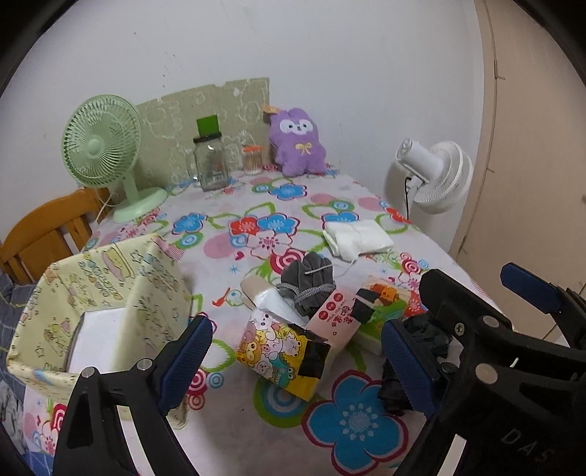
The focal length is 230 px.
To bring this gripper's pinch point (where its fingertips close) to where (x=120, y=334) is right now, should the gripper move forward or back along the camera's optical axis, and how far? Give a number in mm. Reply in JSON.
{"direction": "back", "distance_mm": 29}

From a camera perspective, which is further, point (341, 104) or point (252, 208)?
point (341, 104)

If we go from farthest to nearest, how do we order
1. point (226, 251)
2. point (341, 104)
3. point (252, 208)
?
point (341, 104) → point (252, 208) → point (226, 251)

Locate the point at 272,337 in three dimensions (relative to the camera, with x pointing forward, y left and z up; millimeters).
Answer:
(171, 18, -65)

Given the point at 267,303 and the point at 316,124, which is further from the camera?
the point at 316,124

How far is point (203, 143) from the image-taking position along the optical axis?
1.481ft

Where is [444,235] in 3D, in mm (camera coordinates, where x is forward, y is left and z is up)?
(1151, -908, 121)

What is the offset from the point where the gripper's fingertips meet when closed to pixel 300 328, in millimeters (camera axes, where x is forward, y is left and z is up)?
(45, -4, -24)

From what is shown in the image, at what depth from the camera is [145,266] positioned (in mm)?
153

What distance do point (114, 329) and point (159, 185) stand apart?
0.54 m

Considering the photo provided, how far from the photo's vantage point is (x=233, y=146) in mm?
599

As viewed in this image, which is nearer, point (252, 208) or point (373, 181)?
point (252, 208)

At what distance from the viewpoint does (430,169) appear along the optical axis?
61.2cm

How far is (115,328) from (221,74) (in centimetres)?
64.5

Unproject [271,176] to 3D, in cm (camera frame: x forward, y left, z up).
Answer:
(56.8, 6.2, 20.9)

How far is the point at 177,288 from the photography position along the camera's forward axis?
20.6cm

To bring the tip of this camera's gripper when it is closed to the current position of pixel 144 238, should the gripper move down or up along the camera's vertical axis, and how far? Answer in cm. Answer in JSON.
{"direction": "up", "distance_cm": 5.2}

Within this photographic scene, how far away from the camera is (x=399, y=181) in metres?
0.84

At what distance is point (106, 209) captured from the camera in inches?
20.37

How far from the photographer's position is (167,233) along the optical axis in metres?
0.38

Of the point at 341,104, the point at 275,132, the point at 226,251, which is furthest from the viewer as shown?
the point at 341,104

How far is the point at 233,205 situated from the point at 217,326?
291 mm

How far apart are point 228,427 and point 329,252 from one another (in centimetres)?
24.6

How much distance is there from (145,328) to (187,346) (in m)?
0.07

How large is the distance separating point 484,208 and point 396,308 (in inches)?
45.77

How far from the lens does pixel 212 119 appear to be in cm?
43.0

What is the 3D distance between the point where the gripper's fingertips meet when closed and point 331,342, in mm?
70
